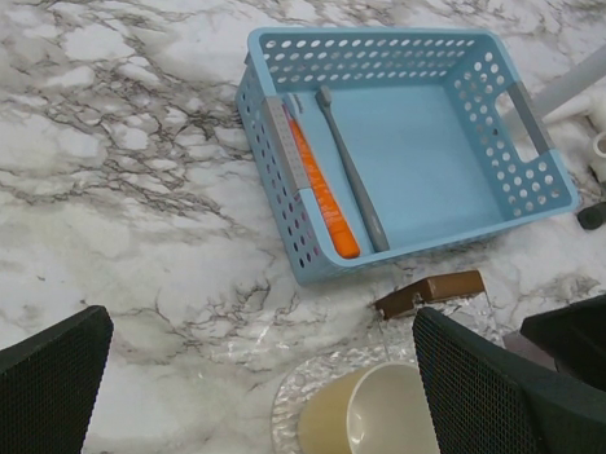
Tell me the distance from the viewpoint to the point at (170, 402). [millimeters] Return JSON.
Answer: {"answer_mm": 357}
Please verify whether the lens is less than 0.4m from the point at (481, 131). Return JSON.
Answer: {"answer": false}
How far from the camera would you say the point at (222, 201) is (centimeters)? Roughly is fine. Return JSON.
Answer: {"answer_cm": 44}
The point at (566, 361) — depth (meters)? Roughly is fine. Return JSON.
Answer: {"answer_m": 0.30}
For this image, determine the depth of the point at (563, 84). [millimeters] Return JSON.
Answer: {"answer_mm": 540}
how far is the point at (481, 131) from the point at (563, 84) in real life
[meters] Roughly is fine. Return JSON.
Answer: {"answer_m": 0.09}
